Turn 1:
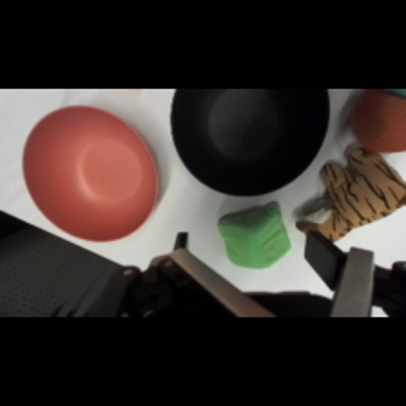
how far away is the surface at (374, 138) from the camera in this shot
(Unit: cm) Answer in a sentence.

From where the picture was taken, the surface at (374, 138) is about 25.2 cm away.

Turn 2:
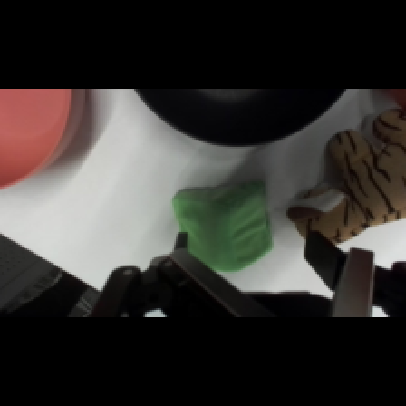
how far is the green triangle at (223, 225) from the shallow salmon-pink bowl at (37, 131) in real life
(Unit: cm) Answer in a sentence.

distance from the shallow salmon-pink bowl at (37, 131) to the green triangle at (223, 225) is roughly 20.2 cm

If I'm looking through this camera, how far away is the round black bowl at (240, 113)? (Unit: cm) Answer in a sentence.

Relative to the camera, the round black bowl at (240, 113) sits at a depth of 20.3 cm.

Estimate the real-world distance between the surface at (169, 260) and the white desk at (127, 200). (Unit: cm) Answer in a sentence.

The Euclidean distance from the surface at (169, 260) to the white desk at (127, 200) measures 14.8 cm.

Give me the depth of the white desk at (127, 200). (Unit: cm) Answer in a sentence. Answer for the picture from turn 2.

The camera sees the white desk at (127, 200) at a depth of 23.4 cm.

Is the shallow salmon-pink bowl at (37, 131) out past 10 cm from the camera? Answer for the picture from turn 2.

yes

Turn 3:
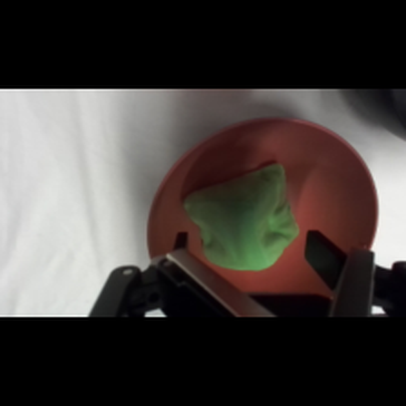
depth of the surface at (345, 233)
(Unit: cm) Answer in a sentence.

From the lens, the surface at (345, 233) is about 19.0 cm away.

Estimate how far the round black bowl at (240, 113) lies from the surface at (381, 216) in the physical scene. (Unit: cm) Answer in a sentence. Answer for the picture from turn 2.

The 3D distance between the surface at (381, 216) and the round black bowl at (240, 113) comes to 14.7 cm.

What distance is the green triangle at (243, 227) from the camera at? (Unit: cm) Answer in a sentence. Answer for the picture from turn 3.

From the look of it, the green triangle at (243, 227) is 18.0 cm from the camera.

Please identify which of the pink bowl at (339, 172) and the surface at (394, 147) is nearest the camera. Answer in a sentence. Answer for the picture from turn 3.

Between the pink bowl at (339, 172) and the surface at (394, 147), the one that comes first in depth is the pink bowl at (339, 172).

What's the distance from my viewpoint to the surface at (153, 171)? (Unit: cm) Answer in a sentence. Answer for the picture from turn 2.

From where the picture was taken, the surface at (153, 171) is about 22.7 cm away.

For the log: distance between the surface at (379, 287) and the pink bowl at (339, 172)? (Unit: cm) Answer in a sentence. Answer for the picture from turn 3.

The direct distance between the surface at (379, 287) and the pink bowl at (339, 172) works out to 9.8 cm.

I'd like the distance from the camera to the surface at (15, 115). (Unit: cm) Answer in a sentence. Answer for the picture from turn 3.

The range from the camera to the surface at (15, 115) is 18.0 cm.

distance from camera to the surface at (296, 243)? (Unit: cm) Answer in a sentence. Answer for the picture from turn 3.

From the lens, the surface at (296, 243) is about 22.4 cm away.

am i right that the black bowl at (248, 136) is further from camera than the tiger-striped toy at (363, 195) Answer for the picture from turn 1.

yes

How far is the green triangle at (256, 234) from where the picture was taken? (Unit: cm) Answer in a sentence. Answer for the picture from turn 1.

The camera is separated from the green triangle at (256, 234) by 30.3 cm.

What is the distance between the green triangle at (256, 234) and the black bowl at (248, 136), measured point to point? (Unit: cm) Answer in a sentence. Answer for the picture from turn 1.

The green triangle at (256, 234) and the black bowl at (248, 136) are 13.7 cm apart.

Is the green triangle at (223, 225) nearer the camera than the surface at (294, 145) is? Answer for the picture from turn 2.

yes

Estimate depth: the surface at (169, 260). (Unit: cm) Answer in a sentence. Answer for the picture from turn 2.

The surface at (169, 260) appears at a camera distance of 10.6 cm.

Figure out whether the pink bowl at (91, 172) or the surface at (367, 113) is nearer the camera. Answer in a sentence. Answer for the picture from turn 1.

Comparing how far the surface at (367, 113) and the pink bowl at (91, 172) are from the camera, the nearer is the surface at (367, 113).

